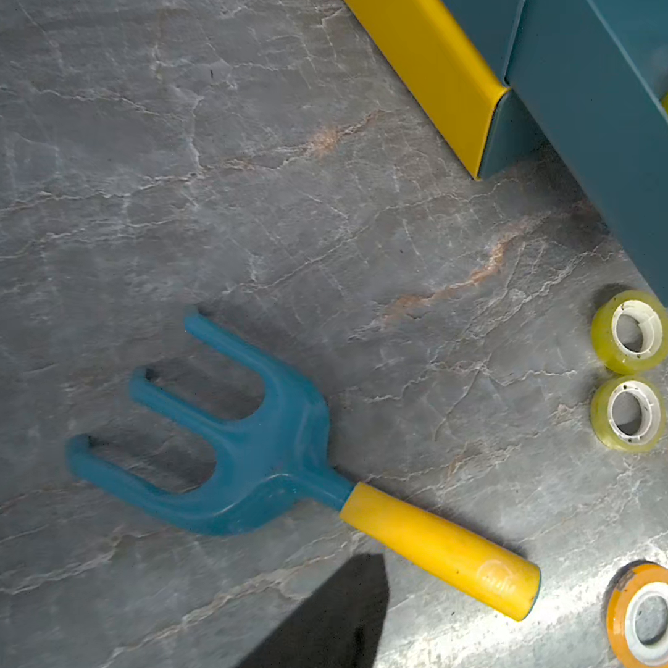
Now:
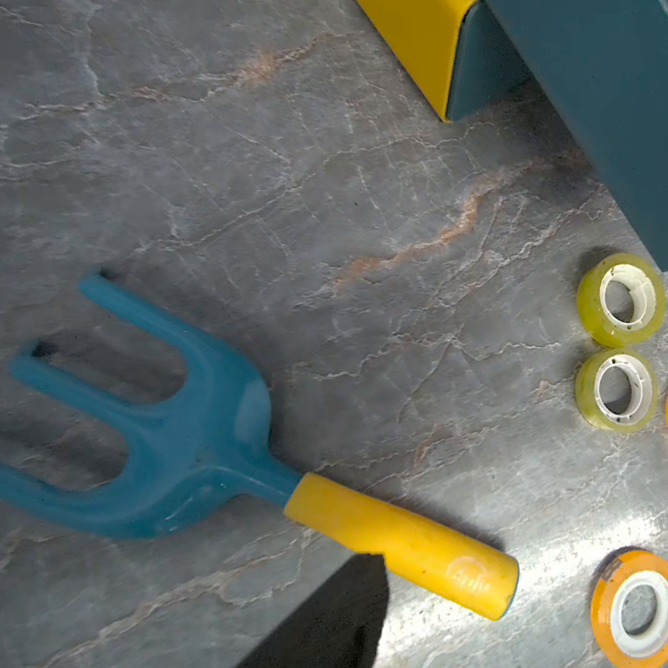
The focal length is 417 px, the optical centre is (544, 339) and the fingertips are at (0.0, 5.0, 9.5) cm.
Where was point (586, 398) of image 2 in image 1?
[600, 420]
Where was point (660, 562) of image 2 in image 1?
out of view
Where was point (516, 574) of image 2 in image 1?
[538, 578]
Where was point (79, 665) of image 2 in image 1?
[165, 646]
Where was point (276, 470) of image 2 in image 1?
[334, 480]
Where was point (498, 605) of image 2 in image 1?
[522, 606]
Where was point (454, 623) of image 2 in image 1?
[482, 624]
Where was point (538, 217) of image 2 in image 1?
[556, 259]
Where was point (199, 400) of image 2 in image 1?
[272, 418]
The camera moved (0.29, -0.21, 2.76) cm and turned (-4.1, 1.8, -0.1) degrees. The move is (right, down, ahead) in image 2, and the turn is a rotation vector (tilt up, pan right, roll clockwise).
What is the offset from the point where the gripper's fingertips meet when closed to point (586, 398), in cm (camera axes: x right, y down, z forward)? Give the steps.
Match in image 1: (600, 420)
Lens distortion: small
Corrected for the turn = (600, 420) rotated by (4.1, -1.8, 0.1) degrees = (586, 389)
Parallax in y = 389 - 398 = -9 px, too small to triangulate
Estimated depth ≈ 22.0 cm
Right of the camera ≈ 2.2 cm
Down from the camera ≈ 2.9 cm
From the fingertips = (right, down, depth) - fingertips = (2.2, 2.9, 22.0) - (0.0, 5.0, 9.5) = (2.2, -2.1, 12.5) cm
Between the fingers? no
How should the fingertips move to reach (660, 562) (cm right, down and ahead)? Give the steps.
Match in image 1: out of view, so can't triangulate
Estimated depth ≈ 22.6 cm
Right of the camera ≈ 6.3 cm
Down from the camera ≈ 11.3 cm
From the fingertips = (right, down, depth) - fingertips = (6.3, 11.3, 22.6) - (0.0, 5.0, 9.5) = (6.3, 6.3, 13.1) cm
Between the fingers? no
